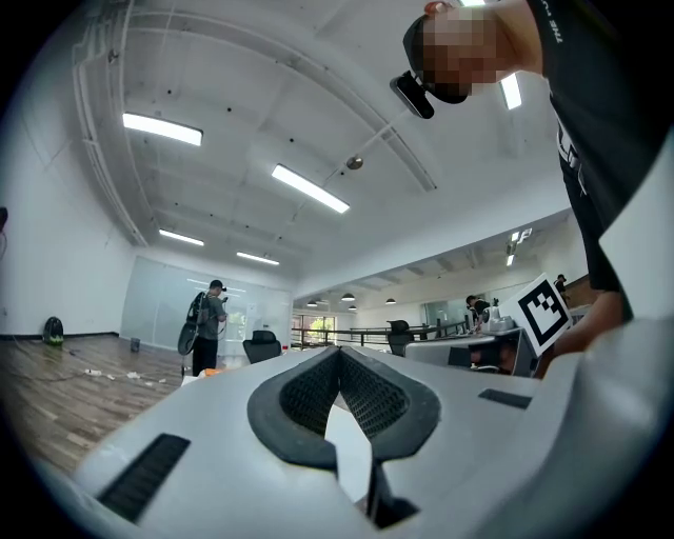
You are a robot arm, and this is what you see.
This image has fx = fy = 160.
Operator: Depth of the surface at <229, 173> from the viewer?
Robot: around 2.58 m
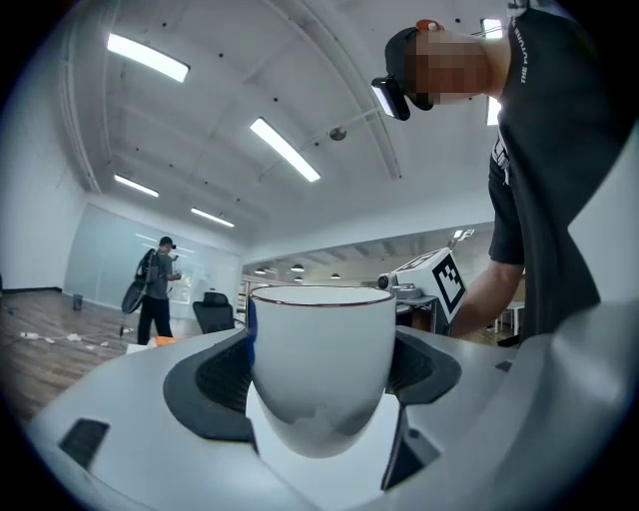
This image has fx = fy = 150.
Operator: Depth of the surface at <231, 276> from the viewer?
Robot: around 4.96 m
